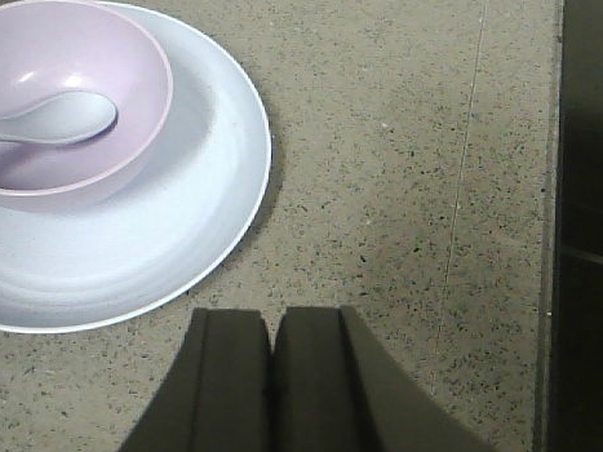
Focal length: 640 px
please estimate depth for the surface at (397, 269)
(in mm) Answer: Looks like 374 mm.
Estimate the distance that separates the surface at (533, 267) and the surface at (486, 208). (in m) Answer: Somewhere around 0.045 m.
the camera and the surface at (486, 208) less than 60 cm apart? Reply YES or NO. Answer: YES.
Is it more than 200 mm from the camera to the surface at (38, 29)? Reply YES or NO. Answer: YES.
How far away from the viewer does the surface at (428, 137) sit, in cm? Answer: 42.5 cm from the camera.
